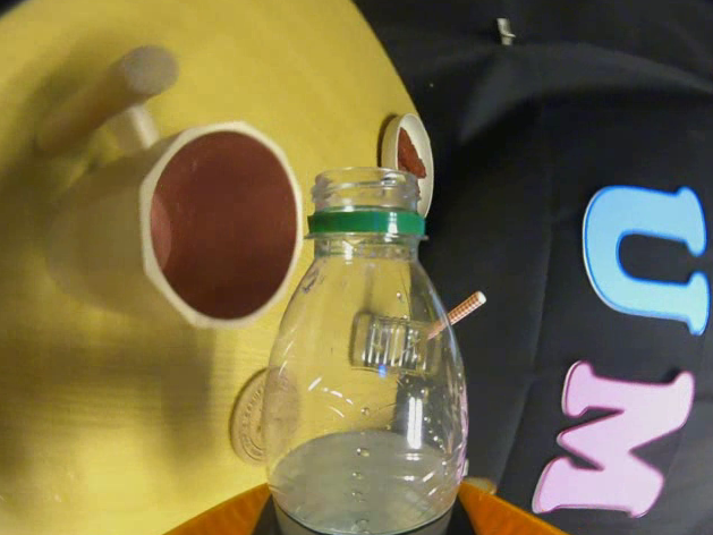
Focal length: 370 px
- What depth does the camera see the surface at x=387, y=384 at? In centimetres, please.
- Around 8.4 cm
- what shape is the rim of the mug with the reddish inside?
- a polygon with flat sides
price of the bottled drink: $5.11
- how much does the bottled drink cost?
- $5.11
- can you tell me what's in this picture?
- a clear open bottle is held up close to the camera, with a mug, a small white dish and a round biscuit-like disc on a yellow surface, and large letters on a black background.
